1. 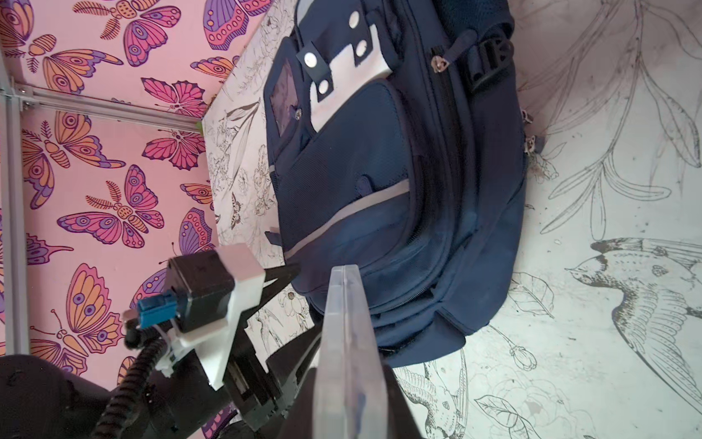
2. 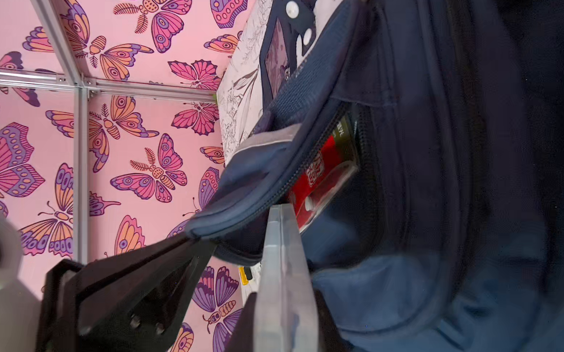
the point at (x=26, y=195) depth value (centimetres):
62
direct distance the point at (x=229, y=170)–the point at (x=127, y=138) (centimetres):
75
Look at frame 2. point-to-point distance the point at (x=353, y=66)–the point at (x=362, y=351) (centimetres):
19
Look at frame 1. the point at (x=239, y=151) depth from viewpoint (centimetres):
68
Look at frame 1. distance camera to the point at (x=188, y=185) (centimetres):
85
